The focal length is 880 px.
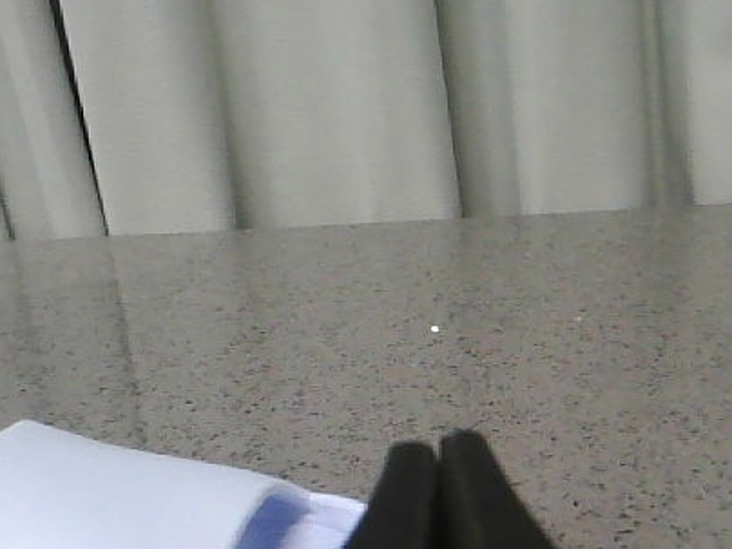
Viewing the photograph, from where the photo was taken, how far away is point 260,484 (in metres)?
0.26

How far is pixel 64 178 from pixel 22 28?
0.11 meters

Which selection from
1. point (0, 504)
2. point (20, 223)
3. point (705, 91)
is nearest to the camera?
point (0, 504)

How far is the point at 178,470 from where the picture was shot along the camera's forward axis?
0.26m

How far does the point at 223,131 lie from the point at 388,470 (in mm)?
588

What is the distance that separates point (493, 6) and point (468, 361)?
30.7 cm

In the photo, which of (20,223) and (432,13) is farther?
(20,223)

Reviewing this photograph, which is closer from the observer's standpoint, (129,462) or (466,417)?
(129,462)

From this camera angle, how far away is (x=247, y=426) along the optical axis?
0.38 m

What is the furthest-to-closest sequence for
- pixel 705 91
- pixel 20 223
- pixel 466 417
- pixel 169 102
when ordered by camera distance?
1. pixel 20 223
2. pixel 169 102
3. pixel 705 91
4. pixel 466 417

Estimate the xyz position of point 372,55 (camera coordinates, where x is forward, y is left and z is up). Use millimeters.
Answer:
(614, -5, 152)

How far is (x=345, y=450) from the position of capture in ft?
1.14

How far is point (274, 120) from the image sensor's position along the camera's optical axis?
669 millimetres

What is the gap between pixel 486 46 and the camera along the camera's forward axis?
2.038 ft

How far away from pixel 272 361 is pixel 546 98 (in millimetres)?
297

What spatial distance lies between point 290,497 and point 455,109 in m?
0.42

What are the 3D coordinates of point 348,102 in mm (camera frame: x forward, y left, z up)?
(635, 12, 123)

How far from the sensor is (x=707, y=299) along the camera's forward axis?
0.45m

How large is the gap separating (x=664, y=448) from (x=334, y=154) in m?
0.39

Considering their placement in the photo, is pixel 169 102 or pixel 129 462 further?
pixel 169 102

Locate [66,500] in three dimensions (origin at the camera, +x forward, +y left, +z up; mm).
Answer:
(232, 75, -57)

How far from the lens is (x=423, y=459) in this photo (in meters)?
0.10

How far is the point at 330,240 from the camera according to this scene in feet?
2.04
